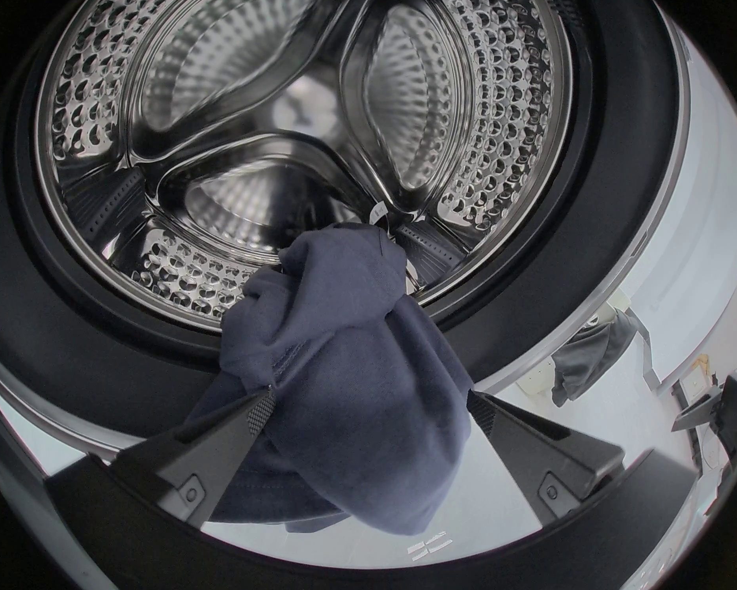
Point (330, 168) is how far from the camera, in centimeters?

25.6

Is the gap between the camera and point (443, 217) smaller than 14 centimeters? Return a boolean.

false

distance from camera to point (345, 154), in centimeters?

24.1

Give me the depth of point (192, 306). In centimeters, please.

20.3

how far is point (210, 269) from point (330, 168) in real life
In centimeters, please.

23.0

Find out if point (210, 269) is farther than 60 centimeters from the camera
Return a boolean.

false

